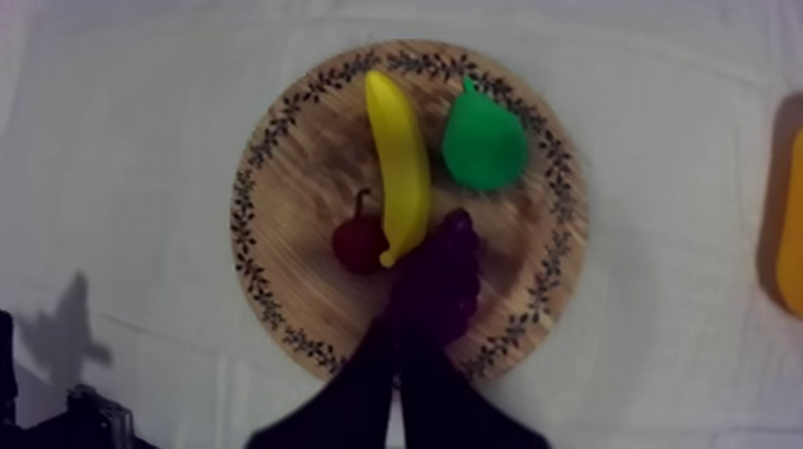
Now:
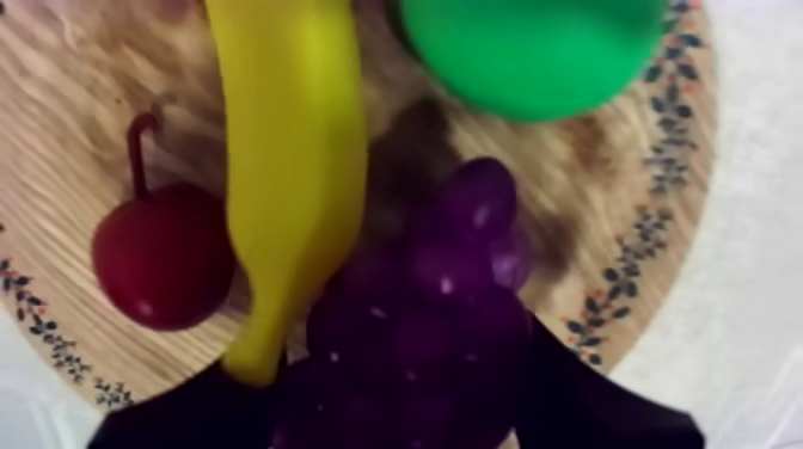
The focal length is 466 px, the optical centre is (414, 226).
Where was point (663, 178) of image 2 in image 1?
[562, 216]
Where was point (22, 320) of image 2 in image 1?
[251, 293]
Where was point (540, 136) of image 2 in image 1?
[504, 204]
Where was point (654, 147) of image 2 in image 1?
[554, 204]
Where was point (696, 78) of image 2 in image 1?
[569, 171]
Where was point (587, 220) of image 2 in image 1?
[529, 239]
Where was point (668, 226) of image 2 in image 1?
[569, 239]
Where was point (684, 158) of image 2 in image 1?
[570, 206]
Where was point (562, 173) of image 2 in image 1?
[515, 219]
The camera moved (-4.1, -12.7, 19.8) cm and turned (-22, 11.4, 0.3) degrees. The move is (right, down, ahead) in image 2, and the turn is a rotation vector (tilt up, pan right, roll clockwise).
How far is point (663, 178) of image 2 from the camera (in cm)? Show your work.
Same point in image 1: (562, 216)
Lens distortion: too large to triangulate
Depth: about 14.5 cm
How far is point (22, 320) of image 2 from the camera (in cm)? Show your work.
Same point in image 1: (251, 293)
Lens distortion: too large to triangulate
Depth: about 15.3 cm
